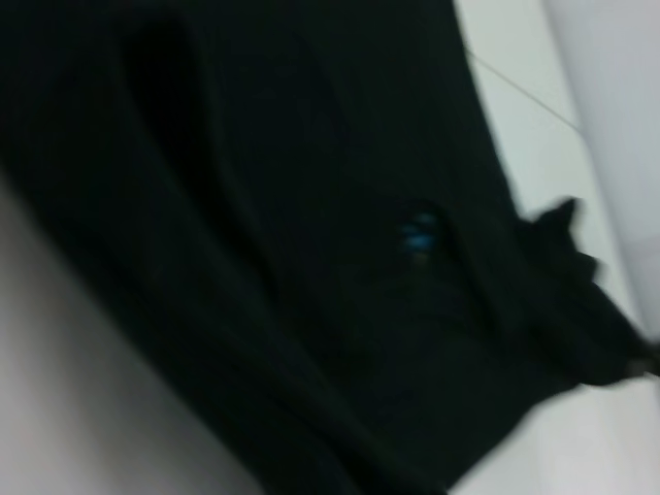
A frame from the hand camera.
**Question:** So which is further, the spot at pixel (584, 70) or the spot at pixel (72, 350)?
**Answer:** The spot at pixel (584, 70)

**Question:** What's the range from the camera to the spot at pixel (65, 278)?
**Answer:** Approx. 20.7cm

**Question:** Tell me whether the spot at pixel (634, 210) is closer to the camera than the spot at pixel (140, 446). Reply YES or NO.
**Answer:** NO

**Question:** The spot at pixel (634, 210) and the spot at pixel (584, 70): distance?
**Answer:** Approx. 20.5cm

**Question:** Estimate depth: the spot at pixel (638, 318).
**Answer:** Approx. 81.3cm

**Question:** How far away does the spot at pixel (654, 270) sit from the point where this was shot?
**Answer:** Approx. 82.1cm

